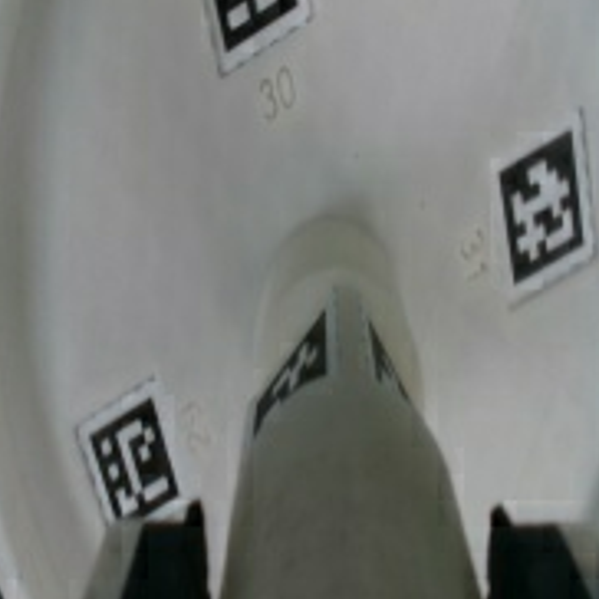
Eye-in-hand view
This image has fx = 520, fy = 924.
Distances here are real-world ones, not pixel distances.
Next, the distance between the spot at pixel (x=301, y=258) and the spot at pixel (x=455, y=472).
Close to 6.4 cm.
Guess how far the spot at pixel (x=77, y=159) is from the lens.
It's 14.3 cm away.
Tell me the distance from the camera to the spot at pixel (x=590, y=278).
Its depth is about 15.0 cm.
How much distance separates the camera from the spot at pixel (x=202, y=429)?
15.9 cm, roughly.
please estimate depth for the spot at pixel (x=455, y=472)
16.2 cm, roughly.
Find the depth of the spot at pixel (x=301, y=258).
Around 14.3 cm.
